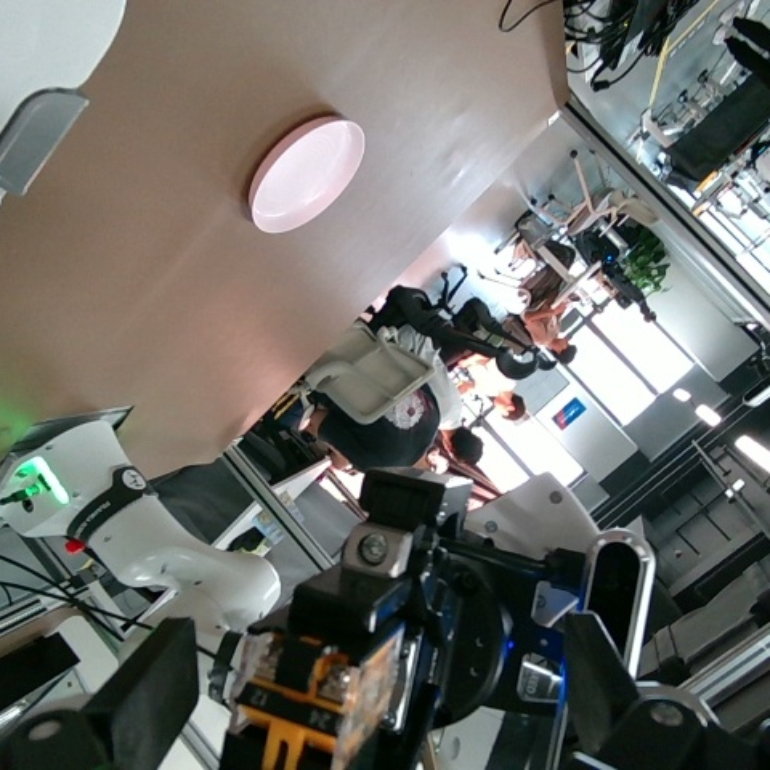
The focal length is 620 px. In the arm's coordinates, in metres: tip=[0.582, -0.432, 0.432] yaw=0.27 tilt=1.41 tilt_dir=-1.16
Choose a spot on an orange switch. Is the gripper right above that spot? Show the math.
Orange switch: pixel (326, 695)
Going straight down, the gripper lands at: (383, 624)
Gap right in the image ≈ -0.013 m
Gap up in the image ≈ 0.027 m, ignoring height (the point only appears below the landing spot because of the viewpoint)
Image right, in the arm's axes = (cos(yaw), sin(yaw)) = (cos(0.27), sin(0.27)) = (0.964, 0.267)
Image up, in the arm's axes = (-sin(yaw), cos(yaw)) = (-0.267, 0.964)
Move = gap right × image right + gap up × image up = -0.013 × (0.964, 0.267) + 0.027 × (-0.267, 0.964) = (-0.020, 0.023) m
Target = tip + move = (0.582, -0.432) + (-0.020, 0.023) = (0.562, -0.409) m
Distance to move = √((-0.020)² + 0.023²) = 0.030 m
Lined up (within 0.02 m)? 0.030 ≥ 0.02, so no
